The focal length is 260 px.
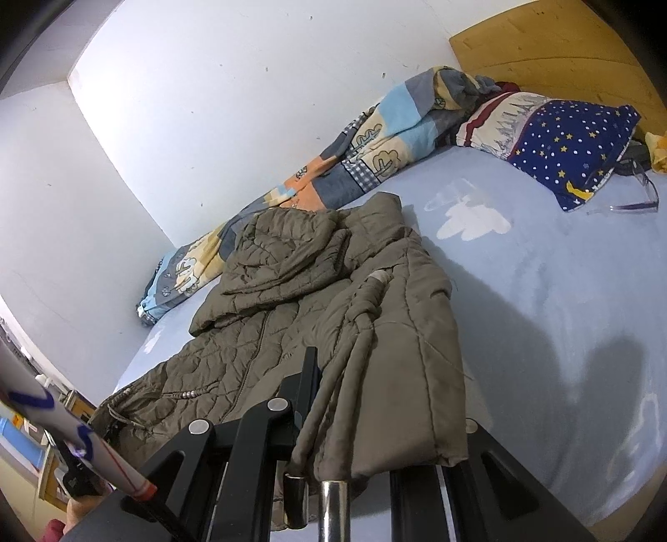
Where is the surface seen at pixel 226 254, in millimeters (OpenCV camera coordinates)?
(-375, -122, 881)

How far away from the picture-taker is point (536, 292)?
0.687 ft

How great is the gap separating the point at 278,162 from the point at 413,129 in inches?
29.24

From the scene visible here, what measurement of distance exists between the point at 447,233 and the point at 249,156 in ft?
3.633

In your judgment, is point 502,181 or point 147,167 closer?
point 502,181

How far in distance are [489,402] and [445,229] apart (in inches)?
11.41

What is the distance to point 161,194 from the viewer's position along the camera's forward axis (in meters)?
1.218

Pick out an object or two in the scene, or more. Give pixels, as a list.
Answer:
- starry blue pillow (571, 154)
- wooden headboard (553, 54)

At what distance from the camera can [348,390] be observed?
7.7cm

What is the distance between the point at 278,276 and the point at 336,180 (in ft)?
1.444

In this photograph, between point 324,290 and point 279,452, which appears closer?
point 279,452

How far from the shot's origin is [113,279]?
3.076 feet

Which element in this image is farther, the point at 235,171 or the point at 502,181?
the point at 235,171

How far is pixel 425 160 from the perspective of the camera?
2.228 feet

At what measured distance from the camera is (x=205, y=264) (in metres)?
0.909

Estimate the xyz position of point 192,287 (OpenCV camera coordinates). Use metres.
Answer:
(-0.560, -0.002, 0.948)

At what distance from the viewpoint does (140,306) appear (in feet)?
3.230

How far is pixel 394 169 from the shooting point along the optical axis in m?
0.685
